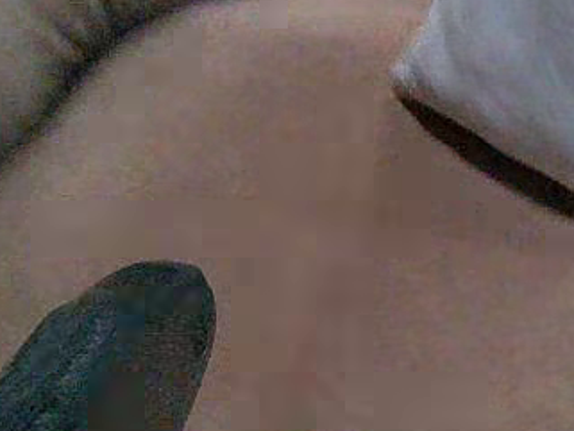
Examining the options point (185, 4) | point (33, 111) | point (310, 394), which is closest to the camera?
point (310, 394)

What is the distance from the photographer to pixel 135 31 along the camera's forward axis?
632 mm

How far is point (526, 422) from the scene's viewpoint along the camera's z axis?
401 mm

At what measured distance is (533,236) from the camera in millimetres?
464

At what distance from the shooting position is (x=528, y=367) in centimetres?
41.4

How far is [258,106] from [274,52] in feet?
0.228

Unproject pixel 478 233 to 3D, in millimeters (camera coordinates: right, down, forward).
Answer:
(125, 12, 465)

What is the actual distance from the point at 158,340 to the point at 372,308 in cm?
35.6

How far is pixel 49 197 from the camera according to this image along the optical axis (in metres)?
0.513

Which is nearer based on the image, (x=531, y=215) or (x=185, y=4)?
(x=531, y=215)

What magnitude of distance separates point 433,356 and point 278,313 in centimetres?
9.5

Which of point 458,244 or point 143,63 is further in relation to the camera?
point 143,63

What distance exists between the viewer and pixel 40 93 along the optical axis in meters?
0.550

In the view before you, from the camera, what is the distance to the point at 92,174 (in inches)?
20.57

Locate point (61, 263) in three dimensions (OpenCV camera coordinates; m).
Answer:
(-0.139, 0.031, 0.476)

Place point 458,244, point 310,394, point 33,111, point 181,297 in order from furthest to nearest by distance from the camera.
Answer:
point 33,111
point 458,244
point 310,394
point 181,297

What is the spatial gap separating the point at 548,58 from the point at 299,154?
20.1 centimetres

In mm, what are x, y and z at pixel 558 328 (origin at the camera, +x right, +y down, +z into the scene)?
(165, 69, 426)

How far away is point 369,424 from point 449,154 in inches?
8.15

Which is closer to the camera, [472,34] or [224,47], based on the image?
[472,34]

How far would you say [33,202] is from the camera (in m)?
0.513

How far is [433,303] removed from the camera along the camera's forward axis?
1.425 feet
